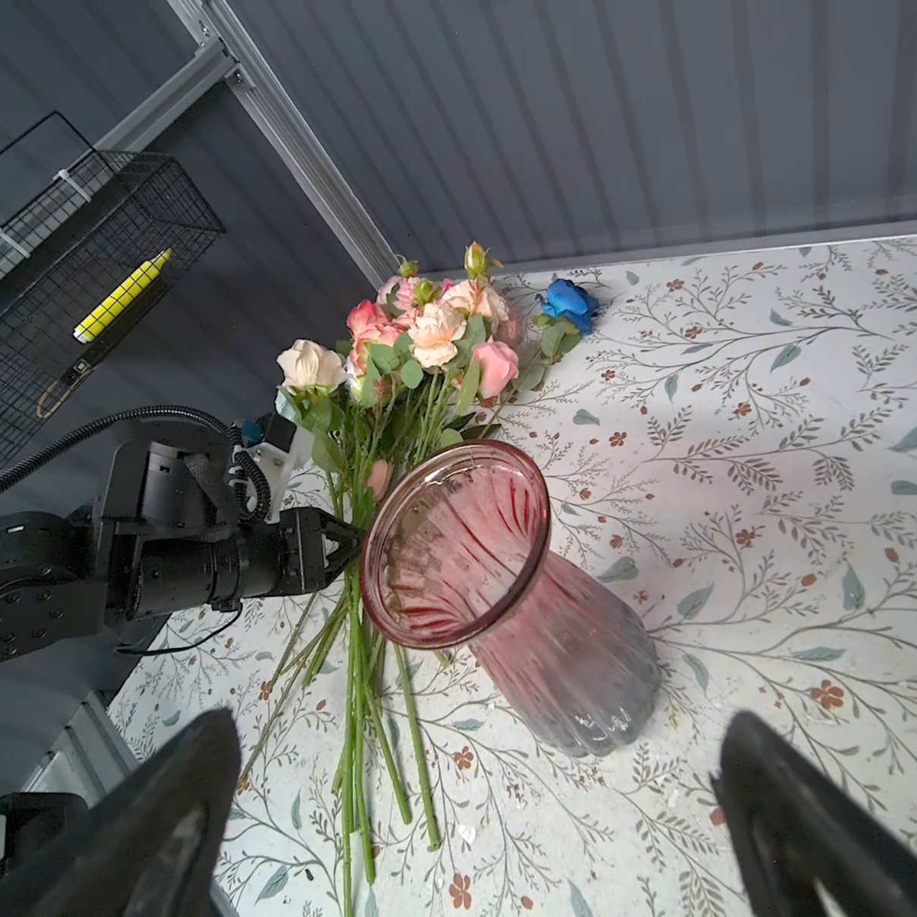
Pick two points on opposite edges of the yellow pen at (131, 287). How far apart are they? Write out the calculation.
Physical span: about 12.5 cm
Edge pixels: (78, 339), (171, 249)
Apparent span = sqrt((171 - 78)^2 + (339 - 249)^2) = 129 px
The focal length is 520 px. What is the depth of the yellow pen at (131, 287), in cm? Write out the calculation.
Distance = focal length * physical span / apparent span = 520 * 12.5 / 129 = 50.4 cm
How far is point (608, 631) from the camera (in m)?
0.294
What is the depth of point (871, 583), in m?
0.329
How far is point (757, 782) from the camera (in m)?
0.086
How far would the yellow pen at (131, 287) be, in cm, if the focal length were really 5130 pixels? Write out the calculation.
Distance = focal length * physical span / apparent span = 5130 * 12.5 / 129 = 497.1 cm
